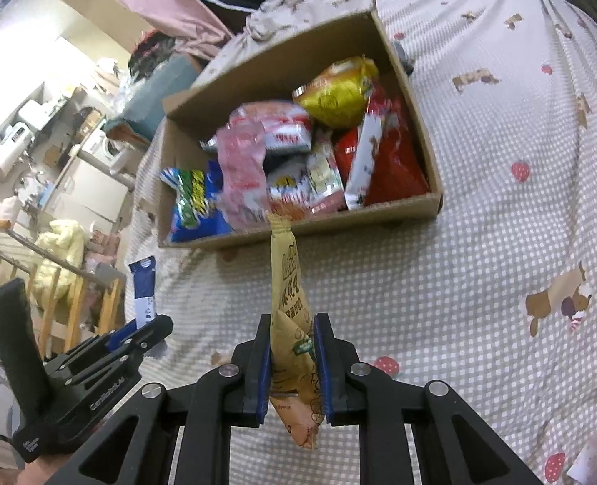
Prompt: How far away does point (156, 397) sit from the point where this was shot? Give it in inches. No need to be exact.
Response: around 2 in

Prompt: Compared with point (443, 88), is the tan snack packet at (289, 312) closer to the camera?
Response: yes

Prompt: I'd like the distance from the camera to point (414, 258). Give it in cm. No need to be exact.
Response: around 19 cm

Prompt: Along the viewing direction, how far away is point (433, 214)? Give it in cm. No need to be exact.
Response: around 19 cm

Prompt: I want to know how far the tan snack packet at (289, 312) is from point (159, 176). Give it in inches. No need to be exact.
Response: around 10 in

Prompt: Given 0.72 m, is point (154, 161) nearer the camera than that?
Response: yes

